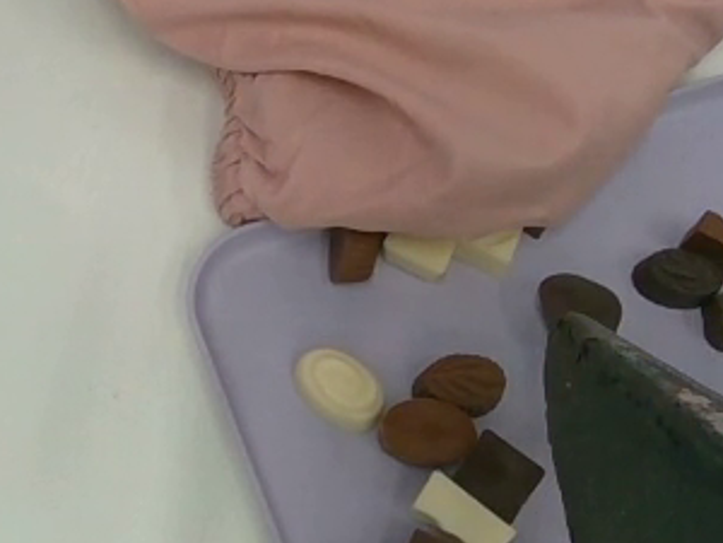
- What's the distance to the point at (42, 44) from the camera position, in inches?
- 18.2 inches.
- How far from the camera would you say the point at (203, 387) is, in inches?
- 16.1 inches.
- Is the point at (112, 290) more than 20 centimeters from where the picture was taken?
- Yes.
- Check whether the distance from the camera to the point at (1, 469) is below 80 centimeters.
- Yes.
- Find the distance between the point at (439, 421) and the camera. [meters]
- 0.399 meters.
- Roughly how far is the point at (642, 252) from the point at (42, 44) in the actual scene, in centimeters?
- 28.4 centimeters.
